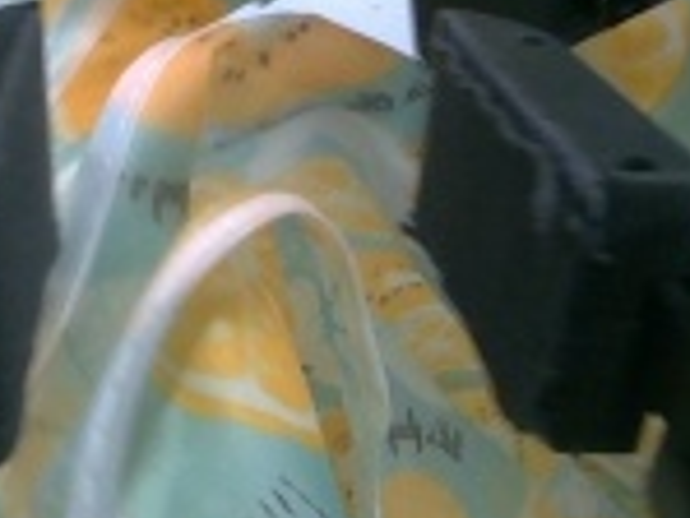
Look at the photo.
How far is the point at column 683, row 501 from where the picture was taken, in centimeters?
8.5 centimeters, roughly.
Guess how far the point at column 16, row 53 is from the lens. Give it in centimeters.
It's 9.9 centimeters away.
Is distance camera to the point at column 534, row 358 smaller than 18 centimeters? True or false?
True.
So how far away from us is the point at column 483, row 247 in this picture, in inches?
Around 4.0 inches.
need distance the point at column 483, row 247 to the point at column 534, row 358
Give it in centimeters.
Approximately 1.3 centimeters.
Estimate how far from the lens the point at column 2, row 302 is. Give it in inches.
Its depth is about 3.4 inches.
